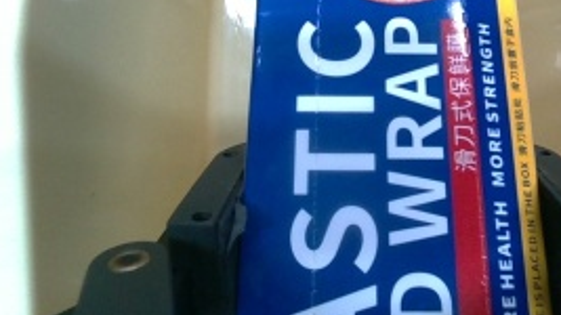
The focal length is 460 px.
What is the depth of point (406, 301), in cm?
7.7
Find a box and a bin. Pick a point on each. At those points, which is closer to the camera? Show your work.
Box: pixel (396, 290), depth ≈ 7.8 cm
Bin: pixel (110, 15), depth ≈ 11.8 cm
Comparison: 7.8 < 11.8
Answer: box
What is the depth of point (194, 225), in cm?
7.1
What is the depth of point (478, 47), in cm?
8.9
